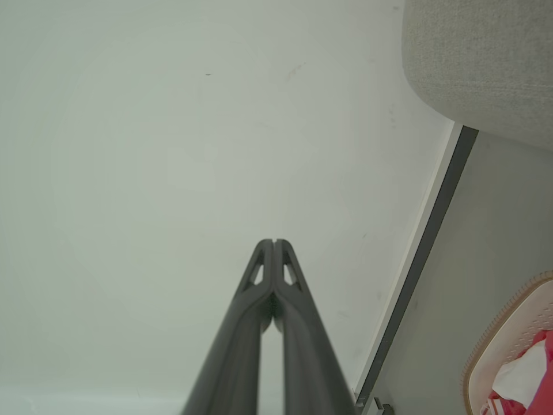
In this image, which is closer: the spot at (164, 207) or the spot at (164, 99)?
the spot at (164, 99)
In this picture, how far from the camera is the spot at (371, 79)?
around 0.585 m
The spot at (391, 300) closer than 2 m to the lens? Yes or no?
yes
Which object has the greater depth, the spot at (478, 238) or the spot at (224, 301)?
the spot at (224, 301)
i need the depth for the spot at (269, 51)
around 0.553 m
